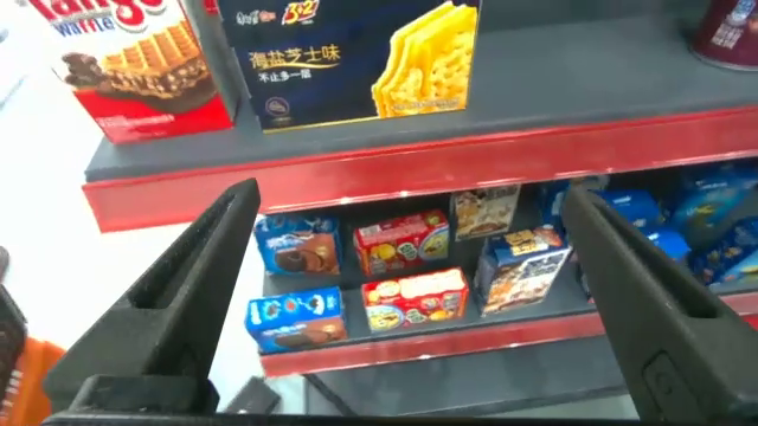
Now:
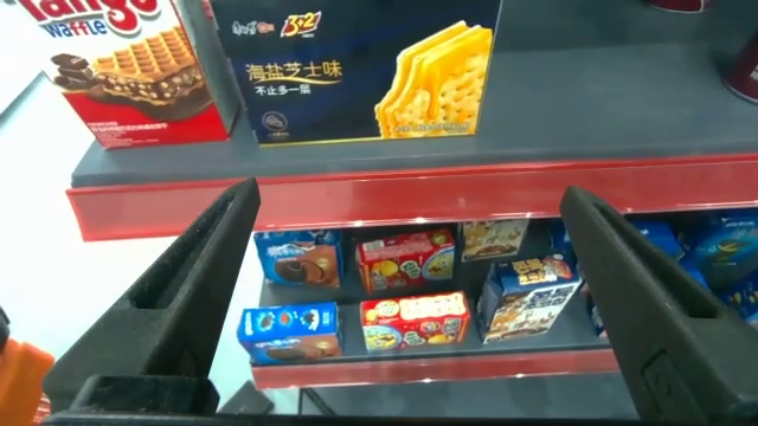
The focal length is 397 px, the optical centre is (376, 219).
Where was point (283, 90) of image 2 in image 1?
[285, 76]
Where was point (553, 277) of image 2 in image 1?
[544, 246]
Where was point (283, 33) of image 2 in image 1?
[284, 21]
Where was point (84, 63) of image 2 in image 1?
[93, 60]
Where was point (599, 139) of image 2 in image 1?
[580, 106]
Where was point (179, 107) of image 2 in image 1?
[185, 98]
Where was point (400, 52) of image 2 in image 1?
[393, 33]
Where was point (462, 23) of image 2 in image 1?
[449, 2]
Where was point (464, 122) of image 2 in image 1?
[455, 97]
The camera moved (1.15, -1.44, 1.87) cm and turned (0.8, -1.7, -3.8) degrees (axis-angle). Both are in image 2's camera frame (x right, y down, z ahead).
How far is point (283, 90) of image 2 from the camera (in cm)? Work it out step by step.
In image 1: (285, 76)
Lens distortion: small
With the camera's turn undone = (285, 76) rotated by (-0.8, 1.7, 3.8) degrees = (307, 78)
Disparity in x = 307 - 283 = 24 px
Pixels from centre = 307 - 376 = -69 px
Depth = (focal length * move right - pixels from centre * move ahead) / disparity = (397 * 1.15 - (-69) * 1.87) / 24 = (456.55 - (-129.03)) / 24 = 585.58 / 24 = 24.4 cm
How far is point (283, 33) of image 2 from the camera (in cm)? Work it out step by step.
In image 1: (284, 21)
Lens distortion: small
With the camera's turn undone = (284, 21) rotated by (-0.8, 1.7, 3.8) degrees = (310, 24)
Disparity in x = 310 - 283 = 27 px
Pixels from centre = 310 - 376 = -66 px
Depth = (focal length * move right - pixels from centre * move ahead) / disparity = (397 * 1.15 - (-66) * 1.87) / 27 = (456.55 - (-123.42)) / 27 = 579.97 / 27 = 21.5 cm
